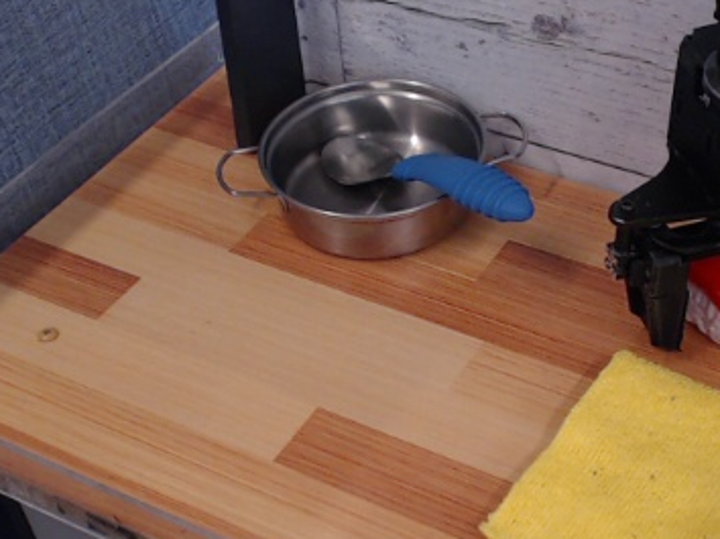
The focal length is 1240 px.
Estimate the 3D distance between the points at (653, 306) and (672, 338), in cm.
2.2
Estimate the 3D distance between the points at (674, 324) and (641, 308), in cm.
2.4
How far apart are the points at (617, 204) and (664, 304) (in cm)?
4.3
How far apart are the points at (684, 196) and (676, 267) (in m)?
0.025
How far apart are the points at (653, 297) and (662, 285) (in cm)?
0.7
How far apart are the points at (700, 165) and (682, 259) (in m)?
0.034
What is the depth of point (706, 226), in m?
0.454
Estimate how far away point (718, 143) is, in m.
0.425
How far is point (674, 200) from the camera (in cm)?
43.6
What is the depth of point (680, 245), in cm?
44.7
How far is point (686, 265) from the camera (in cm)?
44.2
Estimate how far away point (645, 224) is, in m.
0.444
